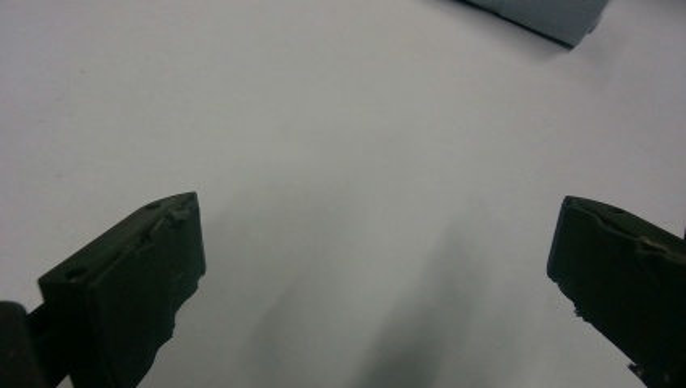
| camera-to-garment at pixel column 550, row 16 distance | 8.4 inches. |
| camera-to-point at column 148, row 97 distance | 6.8 inches. |
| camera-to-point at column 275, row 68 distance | 7.5 inches. |
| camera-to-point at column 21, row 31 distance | 7.5 inches. |
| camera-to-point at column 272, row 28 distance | 8.3 inches. |
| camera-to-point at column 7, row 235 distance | 5.1 inches. |
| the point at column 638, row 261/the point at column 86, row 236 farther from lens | The point at column 86, row 236. |
